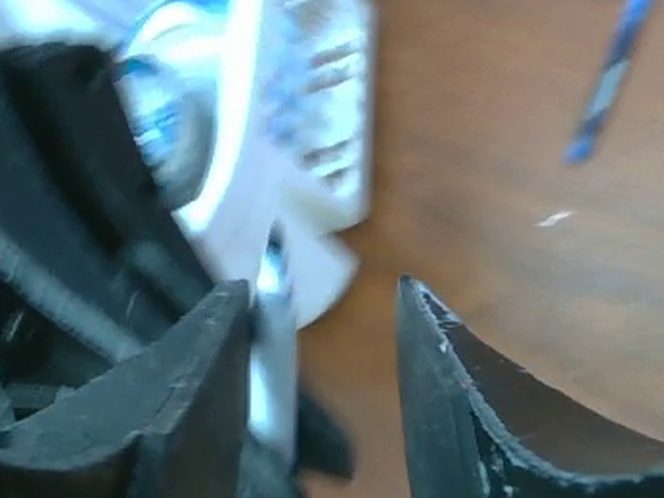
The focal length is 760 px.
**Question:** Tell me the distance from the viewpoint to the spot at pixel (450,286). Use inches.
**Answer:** ~17.8 in

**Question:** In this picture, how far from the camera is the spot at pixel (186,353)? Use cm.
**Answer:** ~10.3 cm

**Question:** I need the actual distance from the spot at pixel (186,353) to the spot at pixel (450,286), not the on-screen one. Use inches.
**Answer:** ~14.2 in

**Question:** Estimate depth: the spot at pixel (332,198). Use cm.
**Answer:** ~46.2 cm

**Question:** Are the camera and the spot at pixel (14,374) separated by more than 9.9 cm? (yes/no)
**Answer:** yes

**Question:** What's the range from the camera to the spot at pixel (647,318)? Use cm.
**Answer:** ~37.9 cm

